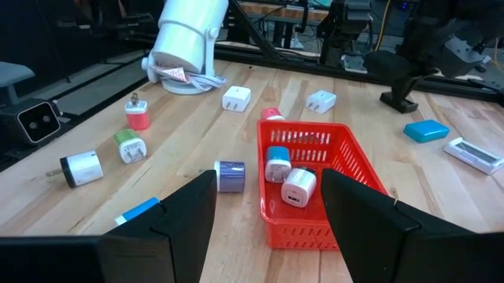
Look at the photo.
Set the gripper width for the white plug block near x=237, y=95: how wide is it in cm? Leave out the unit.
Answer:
4.4
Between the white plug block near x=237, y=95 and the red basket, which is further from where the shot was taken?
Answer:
white plug block
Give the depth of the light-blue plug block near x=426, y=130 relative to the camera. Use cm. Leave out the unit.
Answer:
40.4
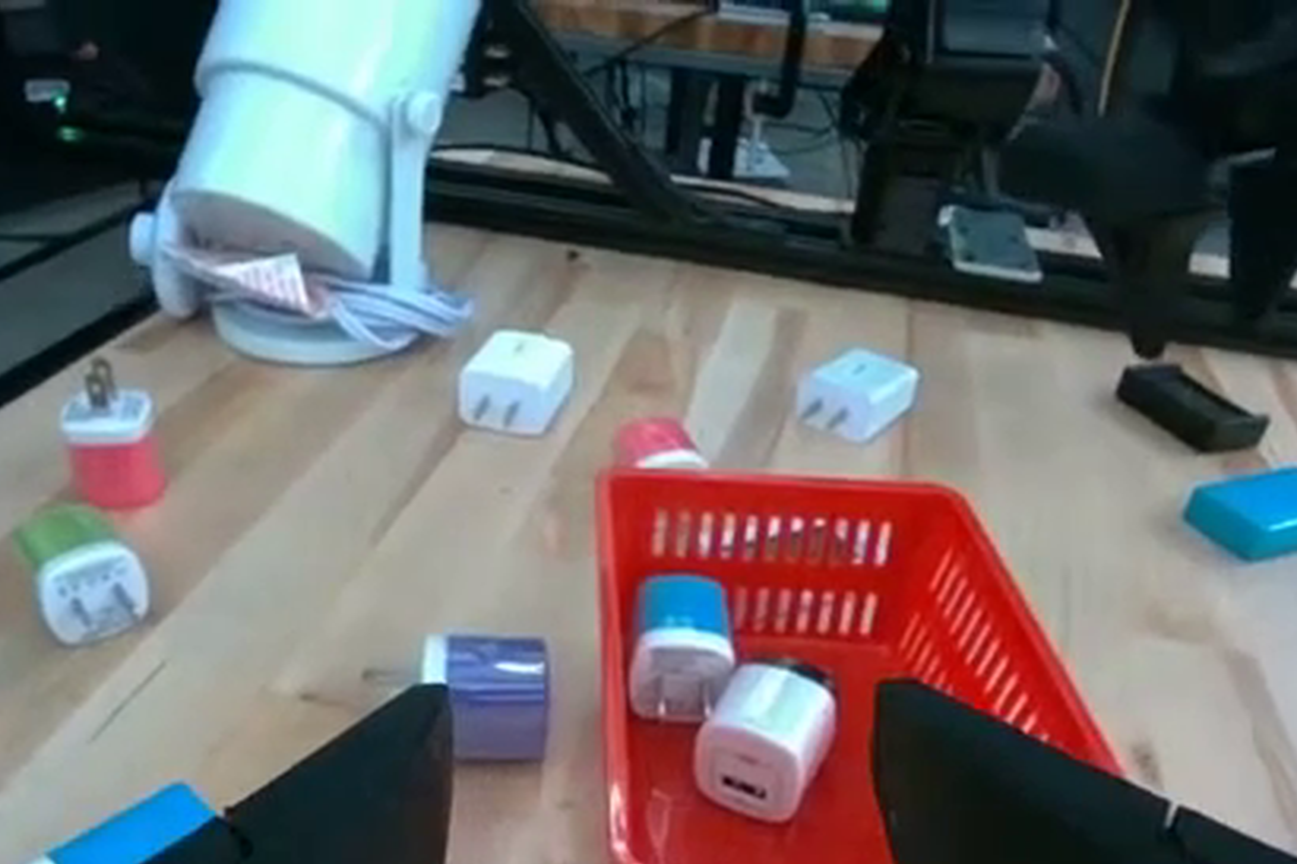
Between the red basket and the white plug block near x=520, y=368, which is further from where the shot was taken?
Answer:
white plug block
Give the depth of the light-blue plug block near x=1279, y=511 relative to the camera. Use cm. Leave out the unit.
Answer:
40.7
